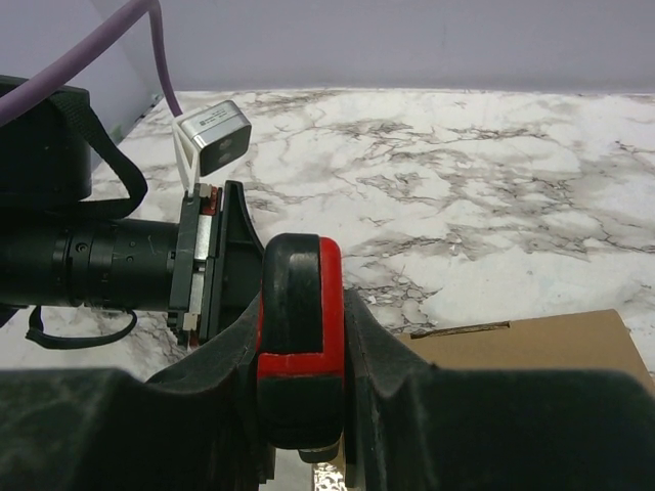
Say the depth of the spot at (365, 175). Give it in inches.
17.3 inches.

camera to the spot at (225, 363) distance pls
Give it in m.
Looks like 0.081 metres.

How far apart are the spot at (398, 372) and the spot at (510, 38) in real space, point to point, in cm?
It comes to 48.5 centimetres.

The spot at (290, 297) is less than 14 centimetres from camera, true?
Yes.

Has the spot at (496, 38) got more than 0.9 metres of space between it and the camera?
No.

